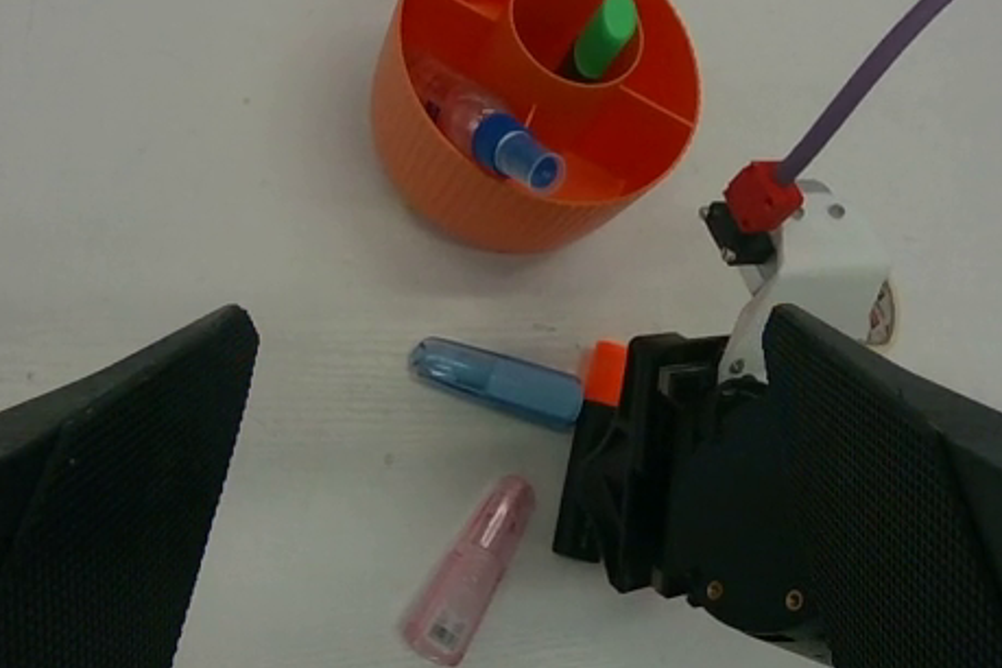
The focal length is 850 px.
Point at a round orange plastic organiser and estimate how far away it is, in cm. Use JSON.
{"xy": [623, 121], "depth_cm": 41.2}
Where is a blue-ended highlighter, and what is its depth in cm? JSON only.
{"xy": [525, 389], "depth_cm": 40.9}
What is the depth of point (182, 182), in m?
0.40
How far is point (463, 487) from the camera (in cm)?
39.6
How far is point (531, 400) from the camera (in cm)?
40.9
